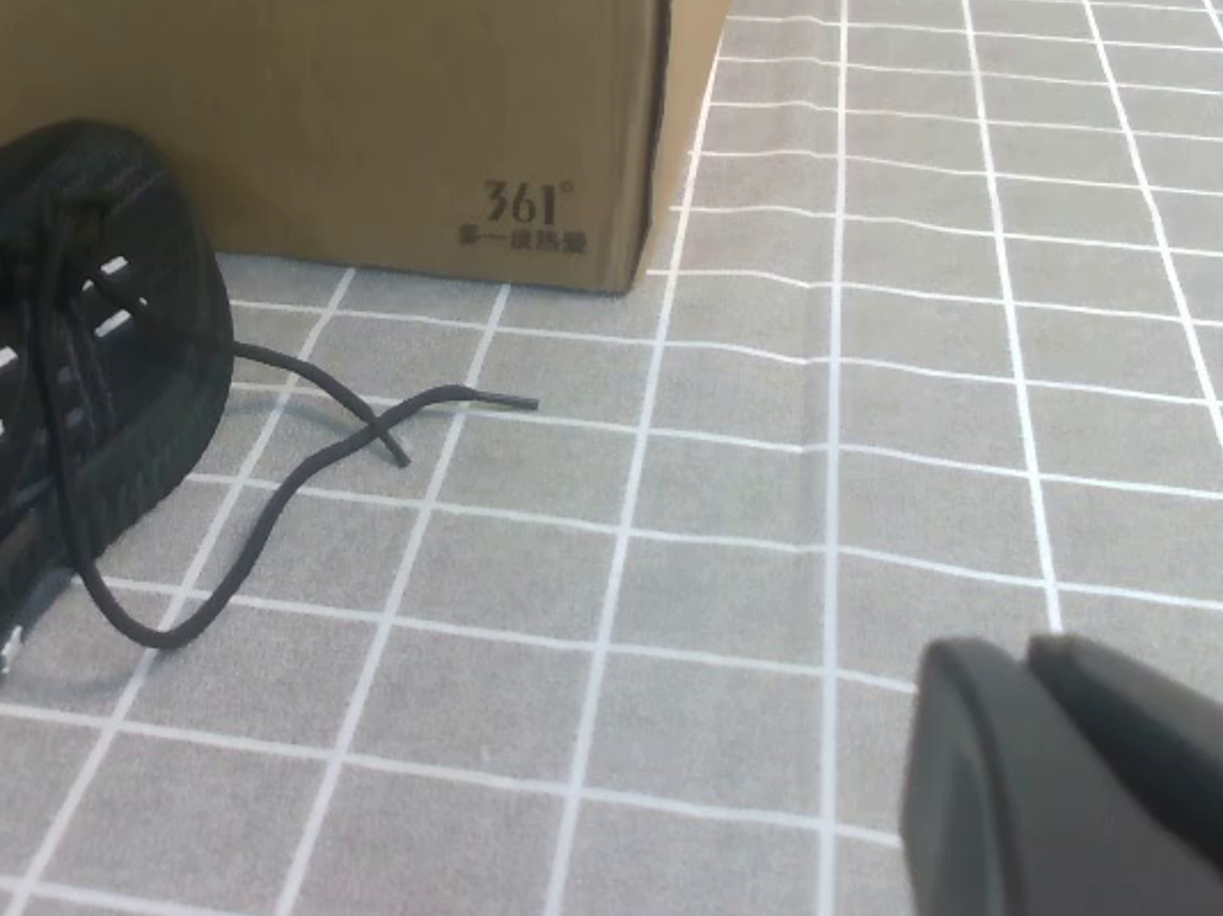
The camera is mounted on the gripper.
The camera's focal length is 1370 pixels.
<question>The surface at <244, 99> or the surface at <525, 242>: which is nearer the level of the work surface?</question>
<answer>the surface at <525, 242></answer>
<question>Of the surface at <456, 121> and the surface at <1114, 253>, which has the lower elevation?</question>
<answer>the surface at <1114, 253></answer>
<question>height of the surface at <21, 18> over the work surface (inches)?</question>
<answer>2.7 inches</answer>
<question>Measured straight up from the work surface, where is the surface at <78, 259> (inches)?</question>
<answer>2.1 inches</answer>
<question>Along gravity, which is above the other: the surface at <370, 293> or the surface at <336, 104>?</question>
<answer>the surface at <336, 104></answer>
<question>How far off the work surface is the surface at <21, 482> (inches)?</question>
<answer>1.3 inches</answer>
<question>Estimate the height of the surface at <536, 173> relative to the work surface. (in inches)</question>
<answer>1.5 inches</answer>
